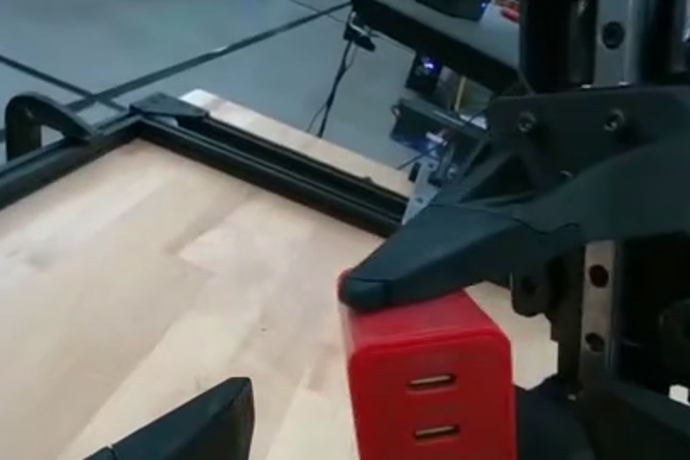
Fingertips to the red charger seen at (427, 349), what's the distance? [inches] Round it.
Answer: roughly 1 in
